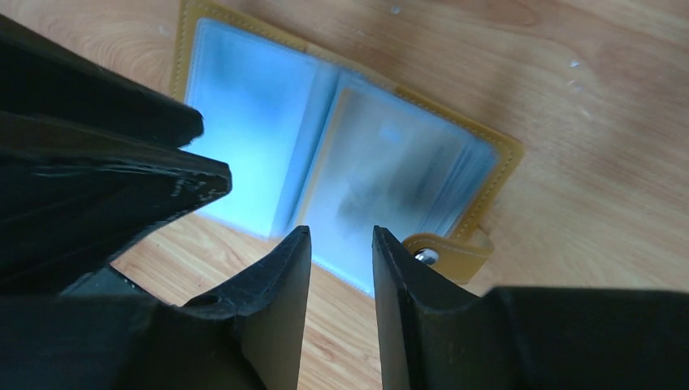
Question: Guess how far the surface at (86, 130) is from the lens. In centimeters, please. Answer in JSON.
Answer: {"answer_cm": 7.9}

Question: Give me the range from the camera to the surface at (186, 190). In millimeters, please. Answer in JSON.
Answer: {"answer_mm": 107}

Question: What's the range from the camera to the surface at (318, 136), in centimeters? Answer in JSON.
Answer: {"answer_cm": 15.7}

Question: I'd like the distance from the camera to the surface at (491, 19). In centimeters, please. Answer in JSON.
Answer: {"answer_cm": 12.7}

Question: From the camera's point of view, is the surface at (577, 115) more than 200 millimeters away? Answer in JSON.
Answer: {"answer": false}

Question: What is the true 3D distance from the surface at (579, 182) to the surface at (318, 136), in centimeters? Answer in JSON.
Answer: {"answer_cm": 10.8}

